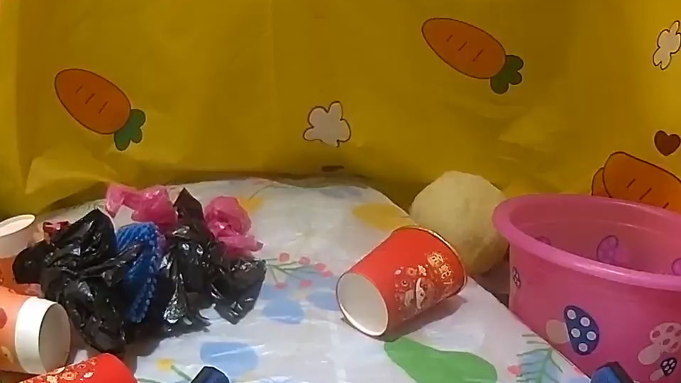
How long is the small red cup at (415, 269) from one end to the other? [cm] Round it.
10 centimeters.
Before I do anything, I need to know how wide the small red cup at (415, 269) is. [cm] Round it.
6 centimeters.
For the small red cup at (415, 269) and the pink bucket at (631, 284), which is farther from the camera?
The small red cup.
